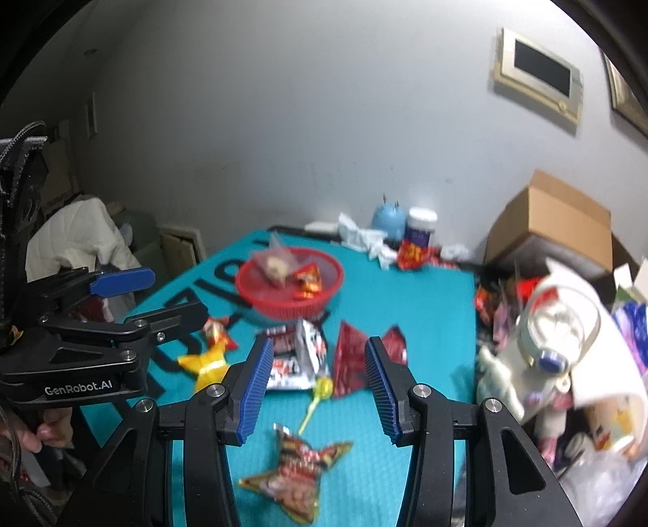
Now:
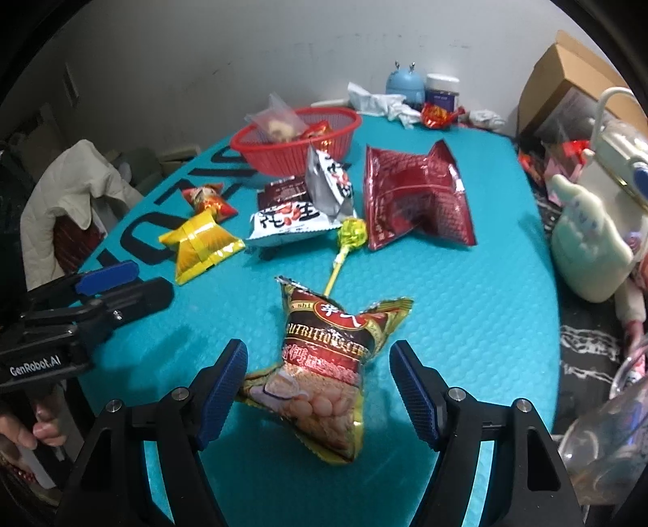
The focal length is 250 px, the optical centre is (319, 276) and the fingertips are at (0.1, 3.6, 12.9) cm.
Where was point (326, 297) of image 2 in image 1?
[302, 438]
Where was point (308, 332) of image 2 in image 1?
[291, 460]
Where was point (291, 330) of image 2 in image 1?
[282, 458]
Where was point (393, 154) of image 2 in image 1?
[359, 336]
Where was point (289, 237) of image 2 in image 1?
[280, 388]
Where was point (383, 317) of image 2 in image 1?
[334, 452]
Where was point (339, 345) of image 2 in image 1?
[307, 468]
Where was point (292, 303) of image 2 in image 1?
[283, 442]
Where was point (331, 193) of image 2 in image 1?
[311, 364]
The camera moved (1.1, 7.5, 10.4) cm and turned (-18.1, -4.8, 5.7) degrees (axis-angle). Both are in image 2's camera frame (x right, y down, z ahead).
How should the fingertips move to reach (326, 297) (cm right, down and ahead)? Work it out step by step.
Match in image 1: (302, 438)
Lens distortion: too large to triangulate
Depth by eye: about 13.4 cm
Right of the camera = (x - centre x) * depth / focal length = (326 - 319) * 13.4 / 250 = 0.4 cm
Down from the camera = (y - centre y) * depth / focal length = (297 - 276) * 13.4 / 250 = 1.1 cm
Offset = (right, down, depth) - fingertips = (0.4, 1.1, 13.4) - (0.1, 3.6, 12.9) = (0.3, -2.5, 0.5) cm
Is that point where the fingertips would close? no
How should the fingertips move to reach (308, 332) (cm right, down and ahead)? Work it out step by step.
Match in image 1: (291, 460)
Lens distortion: too large to triangulate
Depth by eye: about 11.2 cm
Right of the camera = (x - centre x) * depth / focal length = (308 - 319) * 11.2 / 250 = -0.5 cm
Down from the camera = (y - centre y) * depth / focal length = (332 - 276) * 11.2 / 250 = 2.5 cm
Offset = (right, down, depth) - fingertips = (-0.5, 2.5, 11.2) - (0.1, 3.6, 12.9) = (-0.6, -1.1, -1.7) cm
Is that point where the fingertips would close? maybe
